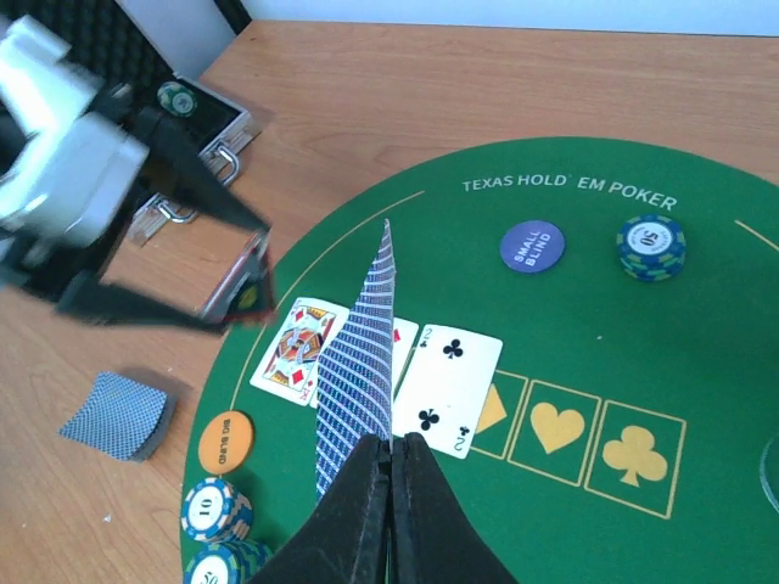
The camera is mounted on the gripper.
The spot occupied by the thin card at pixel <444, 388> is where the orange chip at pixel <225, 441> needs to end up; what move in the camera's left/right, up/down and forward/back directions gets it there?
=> 17cm to the right / 5cm up / 4cm back
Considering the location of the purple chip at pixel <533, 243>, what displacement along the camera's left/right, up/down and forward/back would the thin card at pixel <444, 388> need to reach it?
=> 7cm to the right / 10cm up / 3cm forward
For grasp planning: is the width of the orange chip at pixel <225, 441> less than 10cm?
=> Yes
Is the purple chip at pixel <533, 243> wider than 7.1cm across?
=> No
